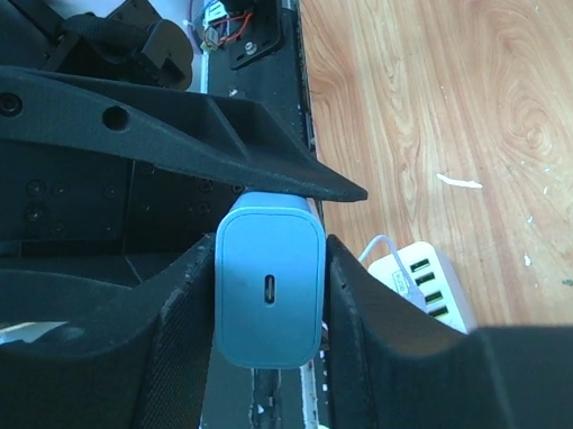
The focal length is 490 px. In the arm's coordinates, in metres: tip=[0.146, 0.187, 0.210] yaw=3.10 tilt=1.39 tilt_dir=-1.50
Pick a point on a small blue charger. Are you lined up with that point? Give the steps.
Small blue charger: pixel (270, 233)
Spot straight below the gripper: (456, 344)
Offset right in the image ~ 0.017 m (measured parallel to the ground, though from here the point appears left of the landing spot)
Offset up in the image ~ -0.008 m (measured parallel to the ground, though from here the point appears above the landing spot)
Image right, in the arm's axes = (cos(yaw), sin(yaw)) = (cos(3.10), sin(3.10)) = (-0.999, 0.042)
Image up, in the arm's axes = (-sin(yaw), cos(yaw)) = (-0.042, -0.999)
Move = offset right * image right + offset up * image up = 0.017 * (-0.999, 0.042) + (-0.008) * (-0.042, -0.999) = (-0.017, 0.009) m
Target = tip + move = (0.146, 0.187) + (-0.017, 0.009) = (0.129, 0.196) m
Distance to move = sqrt((-0.017)**2 + 0.009**2) = 0.019 m
Lined up (within 0.02 m)? 0.019 < 0.02, so yes
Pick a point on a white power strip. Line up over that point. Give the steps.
White power strip: pixel (429, 266)
Spot straight below the gripper: (456, 344)
Offset right in the image ~ -0.002 m
Offset up in the image ~ 0.042 m
Image right, in the arm's axes = (cos(yaw), sin(yaw)) = (cos(3.10), sin(3.10)) = (-0.999, 0.042)
Image up, in the arm's axes = (-sin(yaw), cos(yaw)) = (-0.042, -0.999)
Move = offset right * image right + offset up * image up = -0.002 * (-0.999, 0.042) + 0.042 * (-0.042, -0.999) = (0.000, -0.042) m
Target = tip + move = (0.146, 0.187) + (0.000, -0.042) = (0.146, 0.145) m
Distance to move = sqrt(0.000**2 + (-0.042)**2) = 0.042 m
Lined up already (within 0.02 m)? 0.042 >= 0.02, so no
